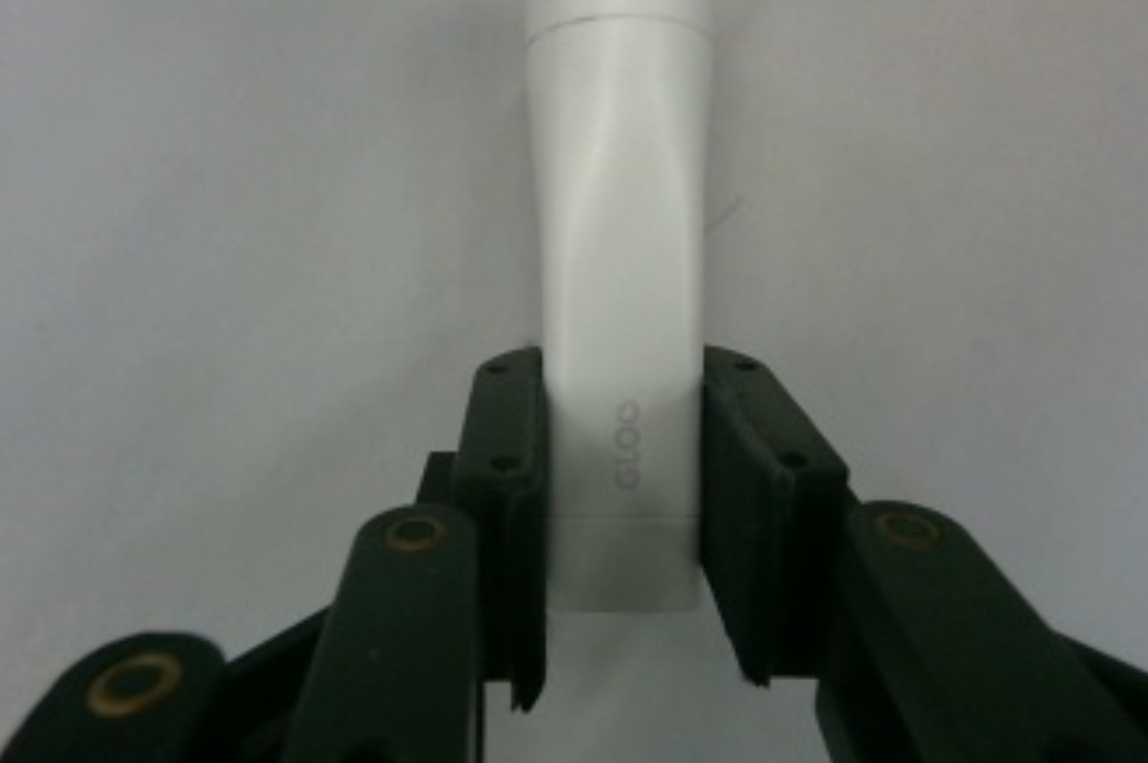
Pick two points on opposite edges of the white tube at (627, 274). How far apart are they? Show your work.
Real span ≈ 1.6 cm
Opposite edges: (544, 274), (701, 274)
Apparent span = 701 − 544 = 157 px
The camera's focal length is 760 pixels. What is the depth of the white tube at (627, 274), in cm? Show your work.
Distance from the camera = focal length × real span ÷ apparent span = 760 × 1.6 ÷ 157 = 7.7 cm
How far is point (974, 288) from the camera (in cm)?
12.1
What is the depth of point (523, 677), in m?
0.072
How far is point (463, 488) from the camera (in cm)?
6.8
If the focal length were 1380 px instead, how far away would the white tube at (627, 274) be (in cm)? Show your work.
Distance from the camera = focal length × real span ÷ apparent span = 1380 × 1.6 ÷ 157 = 14.1 cm
